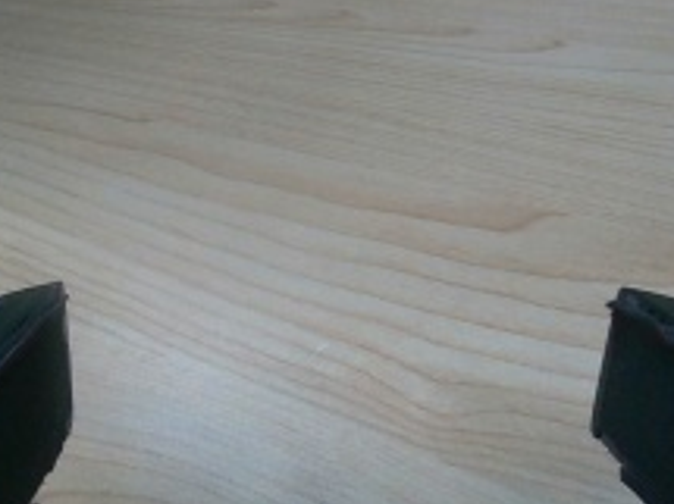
(1) How far away does the spot at pixel <465, 352> sit from the point where this was shot, in mm? Answer in JSON.
Solution: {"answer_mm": 160}
(2) How far is the spot at pixel <32, 471> from me, looking through this camera, in mm? Answer in JSON.
Solution: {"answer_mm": 80}
(3) Distance between the spot at pixel <330, 142> and the spot at pixel <246, 458> please
Give it in mm. Answer in JSON.
Solution: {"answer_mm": 115}
(4) what's the real distance the spot at pixel <537, 36> to the spot at pixel <32, 471>
Give it in mm. Answer in JSON.
Solution: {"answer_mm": 244}
(5) If I'm looking through this camera, how far away is the spot at pixel <152, 392>, in mm? Answer in JSON.
Solution: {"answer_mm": 152}
